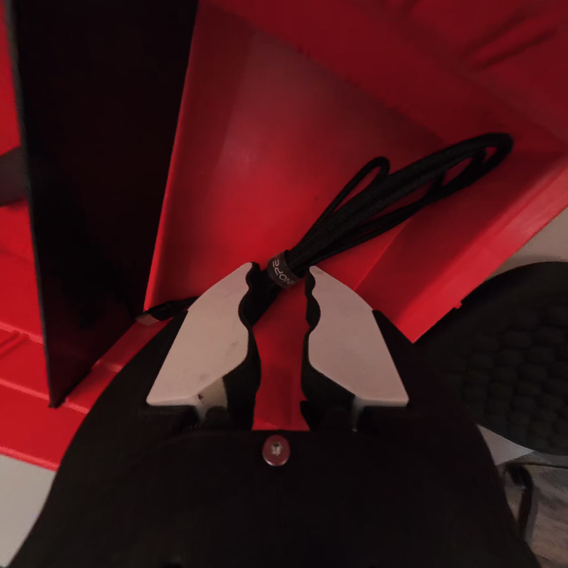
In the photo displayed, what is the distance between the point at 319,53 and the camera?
9.9 centimetres

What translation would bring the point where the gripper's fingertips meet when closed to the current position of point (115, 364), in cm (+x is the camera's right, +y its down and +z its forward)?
(-10.4, 6.0, 0.5)

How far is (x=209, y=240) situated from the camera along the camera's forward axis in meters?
0.153

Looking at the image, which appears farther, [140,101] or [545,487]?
[545,487]

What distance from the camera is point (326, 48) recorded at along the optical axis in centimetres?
9.4

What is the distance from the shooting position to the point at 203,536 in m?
0.039

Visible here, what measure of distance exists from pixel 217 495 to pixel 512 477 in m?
2.238

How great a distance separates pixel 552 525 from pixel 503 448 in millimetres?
2736

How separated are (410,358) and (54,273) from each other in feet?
0.410

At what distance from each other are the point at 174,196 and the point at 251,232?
4.9cm

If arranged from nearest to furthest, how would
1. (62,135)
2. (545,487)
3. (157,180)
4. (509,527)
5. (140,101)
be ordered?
(509,527) < (62,135) < (140,101) < (157,180) < (545,487)

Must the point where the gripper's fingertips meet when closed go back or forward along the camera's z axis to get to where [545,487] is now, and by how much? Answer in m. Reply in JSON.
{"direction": "forward", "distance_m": 1.338}

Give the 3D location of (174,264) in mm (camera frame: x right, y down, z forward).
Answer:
(-76, -14, 164)

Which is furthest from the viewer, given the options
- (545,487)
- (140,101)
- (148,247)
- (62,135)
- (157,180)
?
(545,487)

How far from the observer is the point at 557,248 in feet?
0.433

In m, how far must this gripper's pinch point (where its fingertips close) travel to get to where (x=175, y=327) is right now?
0.074

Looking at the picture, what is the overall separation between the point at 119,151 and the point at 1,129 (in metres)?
0.110

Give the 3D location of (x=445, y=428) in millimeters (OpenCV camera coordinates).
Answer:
(39, 35, 57)

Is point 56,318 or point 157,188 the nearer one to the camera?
point 56,318

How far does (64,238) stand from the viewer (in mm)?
83

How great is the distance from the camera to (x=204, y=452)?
5.0 centimetres

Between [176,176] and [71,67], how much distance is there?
0.238ft

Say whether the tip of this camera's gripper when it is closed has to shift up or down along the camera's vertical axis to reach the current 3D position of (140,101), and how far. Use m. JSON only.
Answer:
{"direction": "up", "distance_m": 0.059}

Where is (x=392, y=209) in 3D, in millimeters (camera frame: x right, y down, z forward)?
(58, -40, 128)

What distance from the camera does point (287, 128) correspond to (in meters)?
0.118

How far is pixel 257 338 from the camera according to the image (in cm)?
18.8
